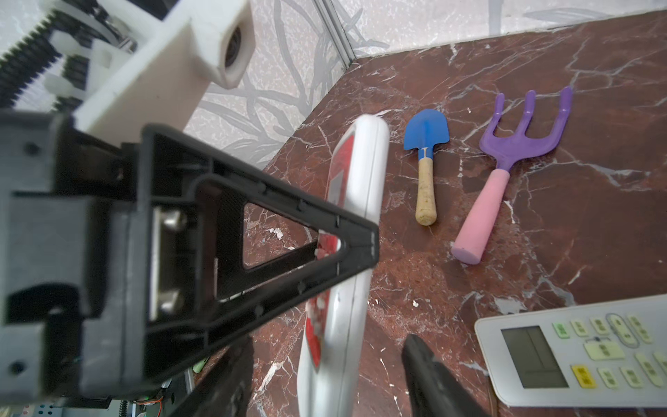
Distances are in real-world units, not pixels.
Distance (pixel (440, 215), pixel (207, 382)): 27.5 centimetres
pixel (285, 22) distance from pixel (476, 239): 65.3 centimetres
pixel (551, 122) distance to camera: 26.6 centimetres
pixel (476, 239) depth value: 22.4 centimetres
